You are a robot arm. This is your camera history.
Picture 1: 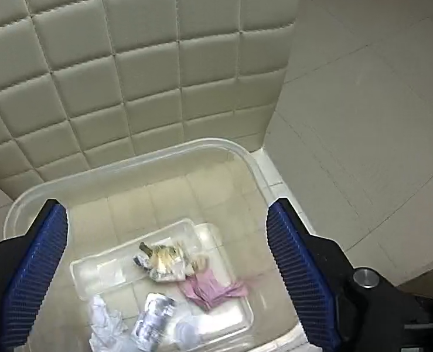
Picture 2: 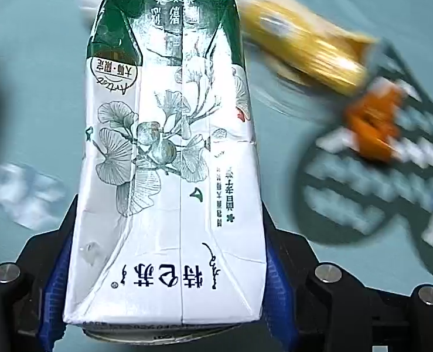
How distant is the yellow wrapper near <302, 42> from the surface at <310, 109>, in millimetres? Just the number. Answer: 40
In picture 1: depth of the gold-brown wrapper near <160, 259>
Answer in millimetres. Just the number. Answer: 438
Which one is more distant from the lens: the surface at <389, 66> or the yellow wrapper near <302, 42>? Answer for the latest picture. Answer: surface at <389, 66>
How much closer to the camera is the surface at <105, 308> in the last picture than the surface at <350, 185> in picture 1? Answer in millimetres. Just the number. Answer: 1010
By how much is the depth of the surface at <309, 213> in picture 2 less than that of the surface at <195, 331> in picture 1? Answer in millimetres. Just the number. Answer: 251
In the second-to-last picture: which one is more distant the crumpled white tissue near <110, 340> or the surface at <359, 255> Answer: surface at <359, 255>
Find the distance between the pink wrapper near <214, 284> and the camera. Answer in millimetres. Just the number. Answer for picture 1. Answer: 447
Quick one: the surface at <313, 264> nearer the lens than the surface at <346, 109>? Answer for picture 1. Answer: Yes.
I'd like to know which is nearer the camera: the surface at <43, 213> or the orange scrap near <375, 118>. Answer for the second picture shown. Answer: surface at <43, 213>
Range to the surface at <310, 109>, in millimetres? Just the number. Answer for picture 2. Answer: 208
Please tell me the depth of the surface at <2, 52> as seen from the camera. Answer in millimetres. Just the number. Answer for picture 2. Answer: 215
